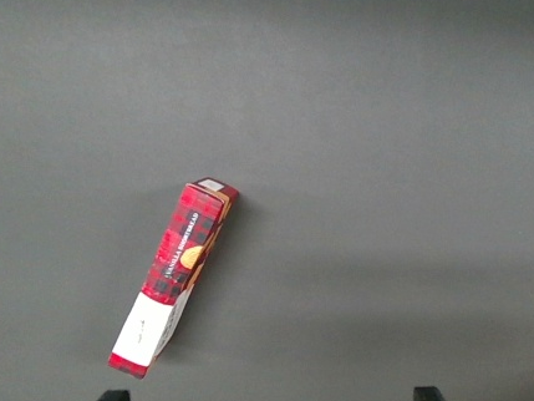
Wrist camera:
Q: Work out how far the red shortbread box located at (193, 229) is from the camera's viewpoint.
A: 476 millimetres.
